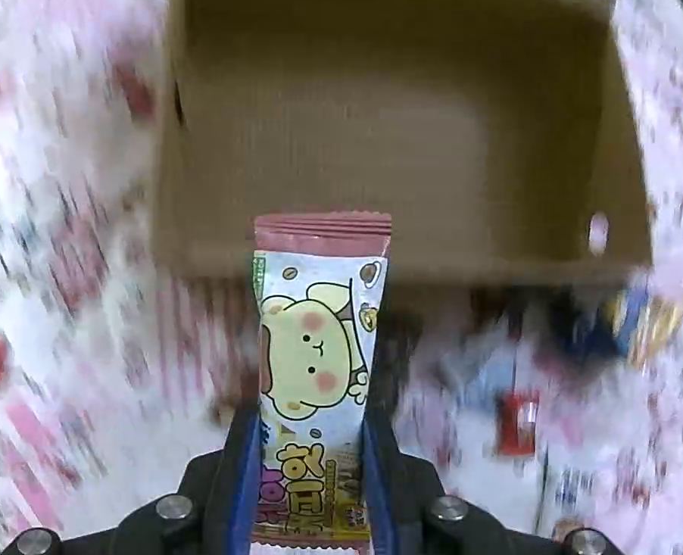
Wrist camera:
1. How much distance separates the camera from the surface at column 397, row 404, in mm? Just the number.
268
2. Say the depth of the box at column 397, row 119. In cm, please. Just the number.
31.0
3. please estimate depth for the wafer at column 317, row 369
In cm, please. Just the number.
11.5
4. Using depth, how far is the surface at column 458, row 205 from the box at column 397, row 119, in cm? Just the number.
7.3
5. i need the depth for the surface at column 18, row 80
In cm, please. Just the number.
29.3
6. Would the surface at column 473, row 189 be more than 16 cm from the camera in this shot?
yes
